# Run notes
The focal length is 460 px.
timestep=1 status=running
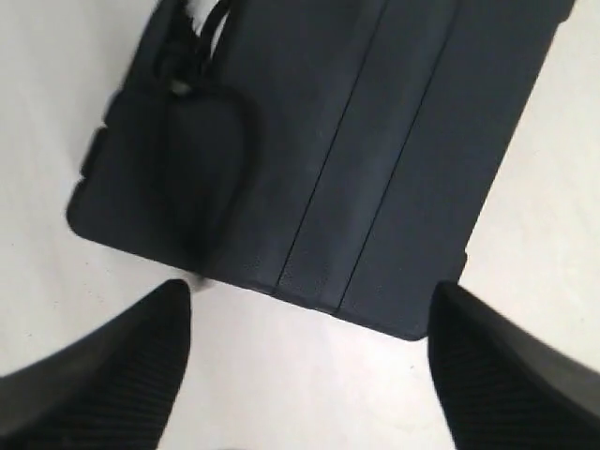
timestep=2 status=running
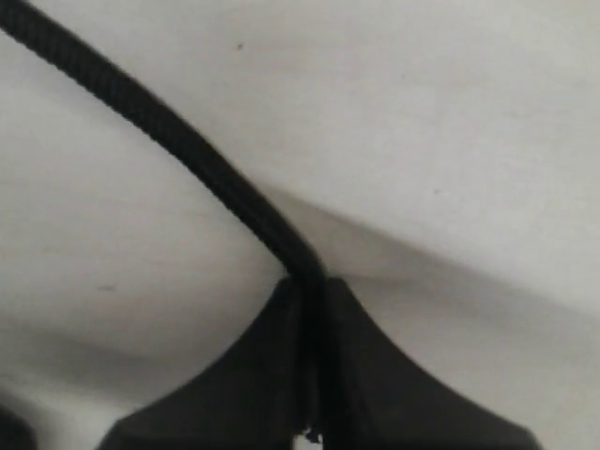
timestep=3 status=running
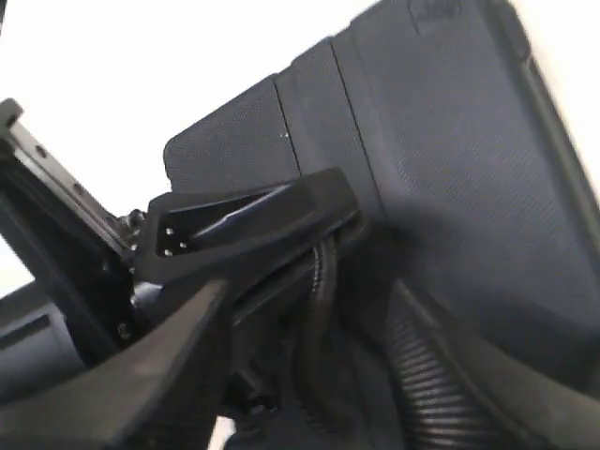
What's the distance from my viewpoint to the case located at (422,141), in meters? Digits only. 0.210
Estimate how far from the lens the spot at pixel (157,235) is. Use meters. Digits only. 0.171
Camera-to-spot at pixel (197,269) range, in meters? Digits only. 0.151
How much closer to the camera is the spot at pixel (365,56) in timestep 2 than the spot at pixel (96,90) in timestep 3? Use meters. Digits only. 0.364
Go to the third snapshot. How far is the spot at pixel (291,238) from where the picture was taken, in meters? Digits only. 0.156
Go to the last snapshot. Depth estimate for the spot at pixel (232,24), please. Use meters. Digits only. 0.367
